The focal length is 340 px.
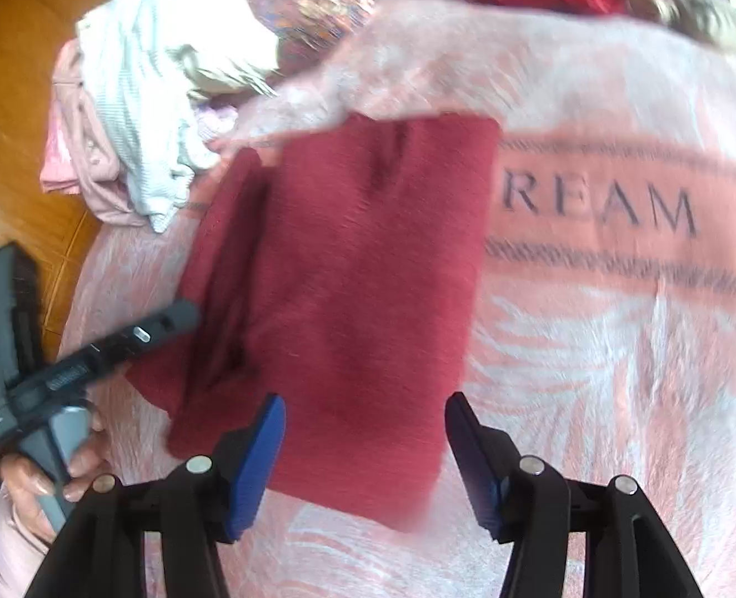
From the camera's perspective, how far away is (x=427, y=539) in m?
0.170

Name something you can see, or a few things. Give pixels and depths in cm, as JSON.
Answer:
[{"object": "sweater", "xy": [364, 297], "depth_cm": 18.5}]

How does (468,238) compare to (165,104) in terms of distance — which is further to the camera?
(165,104)

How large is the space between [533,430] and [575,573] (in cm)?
9.7

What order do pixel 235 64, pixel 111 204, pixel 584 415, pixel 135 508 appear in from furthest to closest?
1. pixel 111 204
2. pixel 235 64
3. pixel 584 415
4. pixel 135 508

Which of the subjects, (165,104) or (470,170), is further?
(165,104)

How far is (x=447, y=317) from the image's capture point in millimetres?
172

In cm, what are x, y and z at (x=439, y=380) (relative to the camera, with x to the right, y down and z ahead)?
(3.5, 4.0, 16.3)

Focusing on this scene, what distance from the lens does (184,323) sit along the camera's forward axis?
0.180 meters

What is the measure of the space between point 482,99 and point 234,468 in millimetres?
344

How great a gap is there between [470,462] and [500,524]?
0.025m

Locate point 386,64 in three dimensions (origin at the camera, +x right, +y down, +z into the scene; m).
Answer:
(0.024, -0.308, 0.370)

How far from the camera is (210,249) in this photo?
275 millimetres

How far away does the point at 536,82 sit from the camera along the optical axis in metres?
0.259

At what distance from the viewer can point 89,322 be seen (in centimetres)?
51.2

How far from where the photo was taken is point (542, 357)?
0.591ft

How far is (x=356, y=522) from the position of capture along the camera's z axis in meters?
0.193

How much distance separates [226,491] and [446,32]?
522 millimetres
